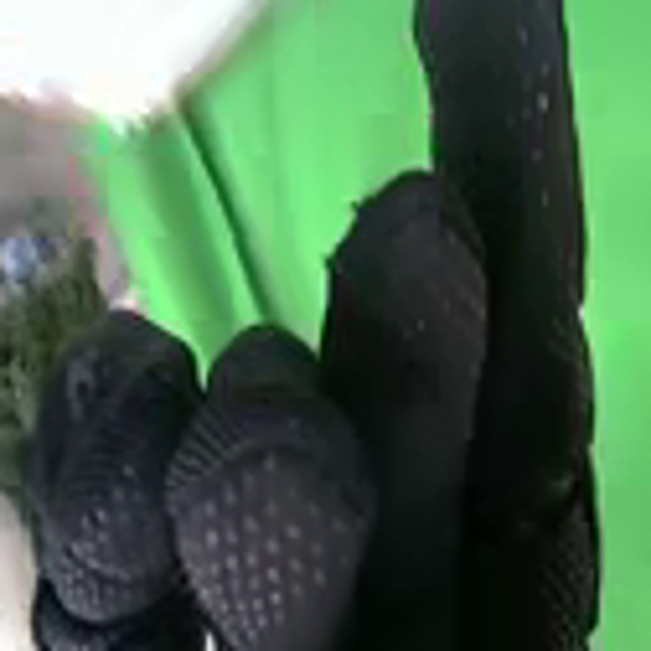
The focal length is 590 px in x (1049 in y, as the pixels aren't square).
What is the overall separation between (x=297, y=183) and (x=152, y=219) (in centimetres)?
36.4

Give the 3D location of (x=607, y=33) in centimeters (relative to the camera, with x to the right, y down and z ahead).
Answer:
(58.5, -34.0, 119.8)

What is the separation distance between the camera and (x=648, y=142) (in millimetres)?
1206

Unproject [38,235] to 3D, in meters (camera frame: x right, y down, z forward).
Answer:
(-1.380, -0.240, 2.927)

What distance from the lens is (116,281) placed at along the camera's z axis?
342.2 centimetres

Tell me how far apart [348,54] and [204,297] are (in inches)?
18.88

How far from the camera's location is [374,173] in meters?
1.332

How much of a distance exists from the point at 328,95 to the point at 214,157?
29.8 centimetres

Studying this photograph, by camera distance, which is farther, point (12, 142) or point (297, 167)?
point (12, 142)

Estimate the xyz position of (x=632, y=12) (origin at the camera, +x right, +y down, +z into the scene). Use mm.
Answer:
(632, -361, 1182)

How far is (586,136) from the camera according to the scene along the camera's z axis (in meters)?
1.230

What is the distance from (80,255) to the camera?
3.008m

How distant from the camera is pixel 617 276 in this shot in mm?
1251

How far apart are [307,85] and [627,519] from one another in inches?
36.70

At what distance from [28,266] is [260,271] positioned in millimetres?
1889

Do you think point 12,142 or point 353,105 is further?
point 12,142

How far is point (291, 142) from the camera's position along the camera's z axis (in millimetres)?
1353

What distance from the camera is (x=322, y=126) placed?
134.0cm

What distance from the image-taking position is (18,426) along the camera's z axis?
2.848 meters

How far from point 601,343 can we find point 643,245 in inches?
5.73
